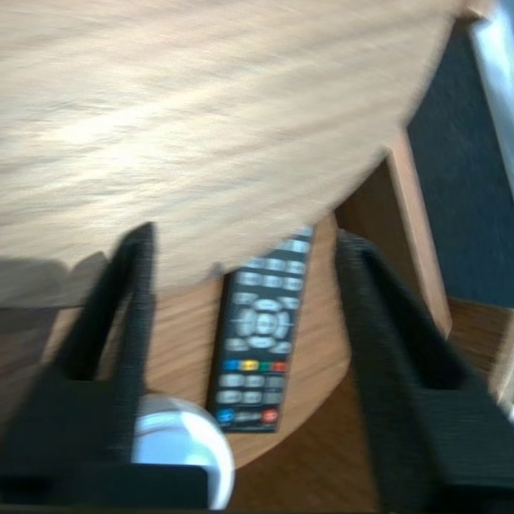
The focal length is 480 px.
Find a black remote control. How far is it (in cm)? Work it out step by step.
Pixel: (259, 339)
Edges: (219, 320), (295, 333)
Apparent size = sqrt((295 - 219)^2 + (333 - 320)^2) = 77 px
Actual size ≈ 5.1 cm
Depth = focal length * actual size / apparent size = 480 * 5.1 / 77 = 31.8 cm
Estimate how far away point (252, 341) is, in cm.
29.7
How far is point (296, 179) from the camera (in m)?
0.18
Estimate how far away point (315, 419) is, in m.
0.32
